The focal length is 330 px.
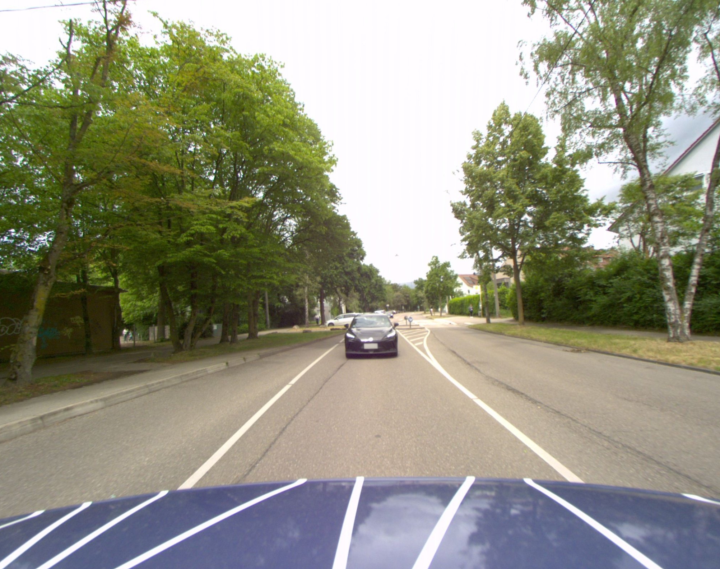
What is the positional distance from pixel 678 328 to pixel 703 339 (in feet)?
11.1

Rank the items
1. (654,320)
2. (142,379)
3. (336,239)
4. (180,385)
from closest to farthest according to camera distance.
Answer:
(180,385) < (142,379) < (654,320) < (336,239)

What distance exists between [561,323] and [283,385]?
66.8ft

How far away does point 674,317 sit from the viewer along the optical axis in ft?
30.5

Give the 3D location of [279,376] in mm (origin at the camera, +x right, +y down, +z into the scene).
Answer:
(-2147, 2479, 8562)

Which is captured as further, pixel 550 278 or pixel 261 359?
pixel 550 278

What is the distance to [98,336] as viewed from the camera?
18903 mm

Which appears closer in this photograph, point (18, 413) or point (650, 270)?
point (18, 413)

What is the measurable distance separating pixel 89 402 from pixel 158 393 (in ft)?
3.68

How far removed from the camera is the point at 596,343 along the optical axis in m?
11.3

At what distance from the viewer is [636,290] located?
47.8 ft

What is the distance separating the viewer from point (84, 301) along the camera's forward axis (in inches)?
647

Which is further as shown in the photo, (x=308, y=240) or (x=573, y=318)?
(x=308, y=240)

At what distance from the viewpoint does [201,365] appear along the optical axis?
1086 cm

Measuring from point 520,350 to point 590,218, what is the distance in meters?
8.61

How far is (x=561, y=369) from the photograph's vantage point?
8.37 m

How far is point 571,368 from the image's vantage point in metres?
8.32

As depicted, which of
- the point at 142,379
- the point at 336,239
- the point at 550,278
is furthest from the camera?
the point at 550,278

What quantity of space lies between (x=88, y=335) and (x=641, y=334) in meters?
25.6

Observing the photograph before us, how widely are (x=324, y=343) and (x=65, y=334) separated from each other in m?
13.6

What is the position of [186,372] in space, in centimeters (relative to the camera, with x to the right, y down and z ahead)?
(-498, 254, 920)

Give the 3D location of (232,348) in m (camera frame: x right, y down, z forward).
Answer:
(-6.57, 3.31, 16.62)

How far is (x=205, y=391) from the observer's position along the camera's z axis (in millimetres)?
7181
